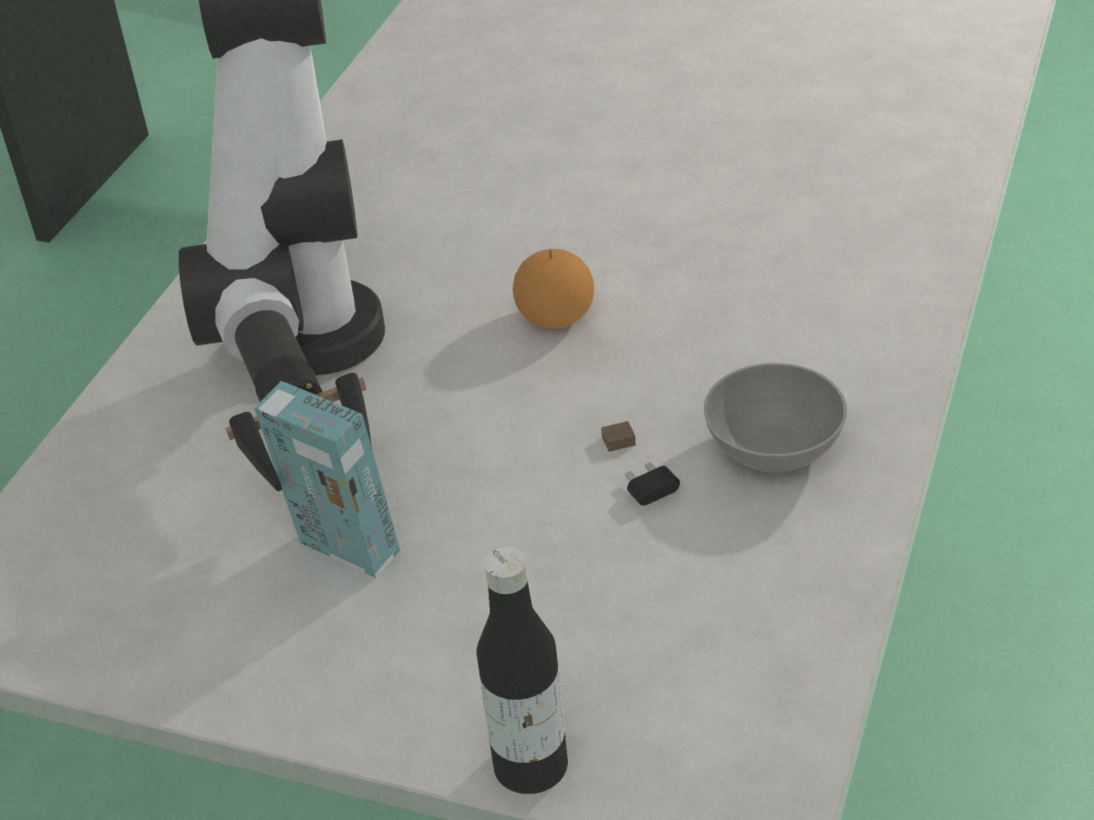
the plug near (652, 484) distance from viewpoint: 1.61 metres
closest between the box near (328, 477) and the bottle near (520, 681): The bottle
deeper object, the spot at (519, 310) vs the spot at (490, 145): The spot at (490, 145)
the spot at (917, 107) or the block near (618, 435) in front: The block near (618, 435)
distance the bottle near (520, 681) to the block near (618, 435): 0.43 metres
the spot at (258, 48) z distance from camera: 1.62 metres
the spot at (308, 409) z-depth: 1.47 metres
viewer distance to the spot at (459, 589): 1.55 metres
